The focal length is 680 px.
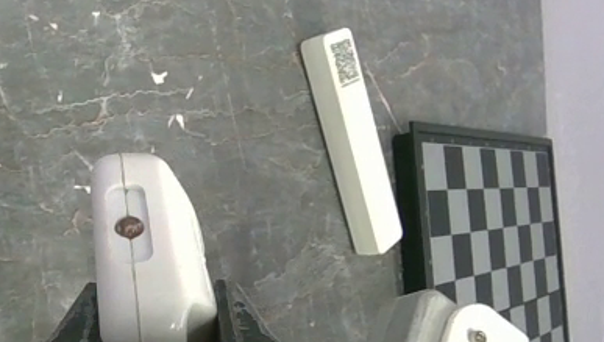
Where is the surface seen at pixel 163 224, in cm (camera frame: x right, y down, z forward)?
(-2.5, 0.9, 11.8)

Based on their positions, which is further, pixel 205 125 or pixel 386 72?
pixel 386 72

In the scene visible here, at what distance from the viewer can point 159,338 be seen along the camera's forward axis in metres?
0.107

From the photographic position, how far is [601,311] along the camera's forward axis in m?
0.814

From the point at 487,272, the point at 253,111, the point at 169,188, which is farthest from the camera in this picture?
the point at 487,272

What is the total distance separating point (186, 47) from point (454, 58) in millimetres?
347

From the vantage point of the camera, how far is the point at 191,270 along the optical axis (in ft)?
0.375

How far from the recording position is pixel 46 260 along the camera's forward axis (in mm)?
275

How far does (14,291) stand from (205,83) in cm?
16.1

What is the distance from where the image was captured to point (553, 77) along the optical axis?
0.885 metres

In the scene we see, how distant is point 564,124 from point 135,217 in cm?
82.4

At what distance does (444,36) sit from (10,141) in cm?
44.9

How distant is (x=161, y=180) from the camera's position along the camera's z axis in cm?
12.5

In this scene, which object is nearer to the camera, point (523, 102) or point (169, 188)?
point (169, 188)

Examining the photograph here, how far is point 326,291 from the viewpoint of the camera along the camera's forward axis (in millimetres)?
444

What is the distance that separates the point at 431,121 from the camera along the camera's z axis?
0.595m

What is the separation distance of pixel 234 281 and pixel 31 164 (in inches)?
5.55

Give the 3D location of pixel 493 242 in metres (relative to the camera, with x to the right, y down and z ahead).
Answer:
(0.162, 0.063, 0.620)

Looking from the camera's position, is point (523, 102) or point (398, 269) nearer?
point (398, 269)

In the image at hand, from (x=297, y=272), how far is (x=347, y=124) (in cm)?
10.0

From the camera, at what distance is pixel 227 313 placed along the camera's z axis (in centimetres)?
11.9

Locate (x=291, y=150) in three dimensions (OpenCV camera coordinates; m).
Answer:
(-0.008, -0.012, 0.428)

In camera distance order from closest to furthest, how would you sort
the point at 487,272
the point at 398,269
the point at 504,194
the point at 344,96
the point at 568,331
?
the point at 344,96, the point at 398,269, the point at 487,272, the point at 504,194, the point at 568,331
